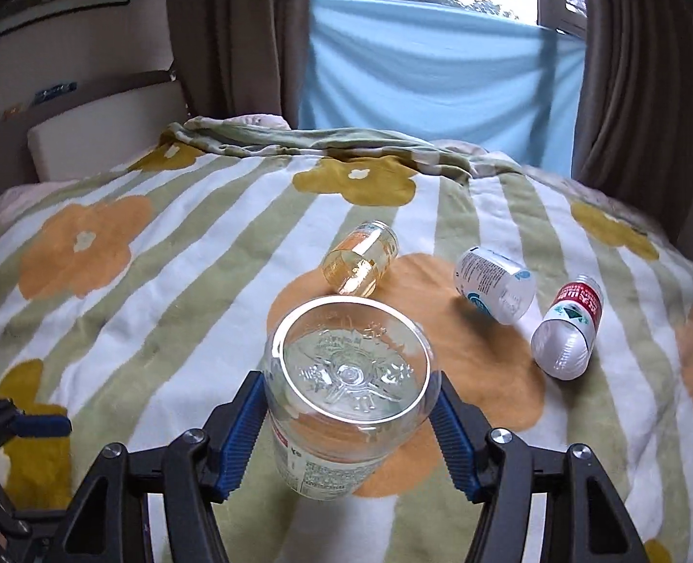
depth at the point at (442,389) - 96 mm
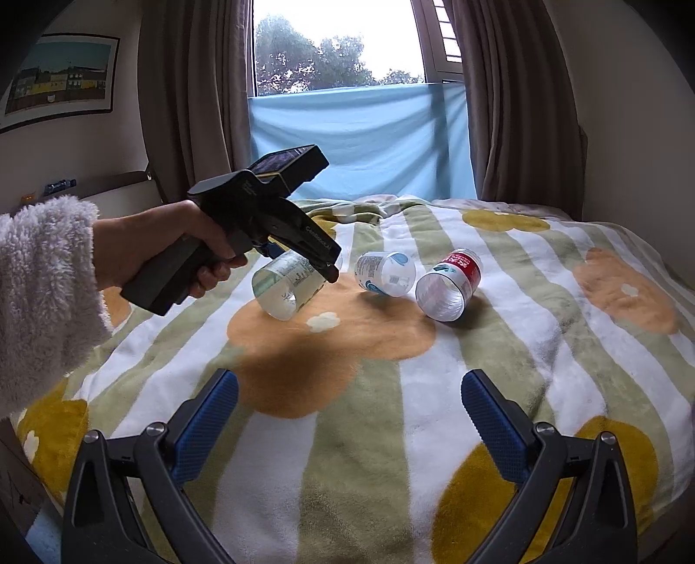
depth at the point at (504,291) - 361 mm
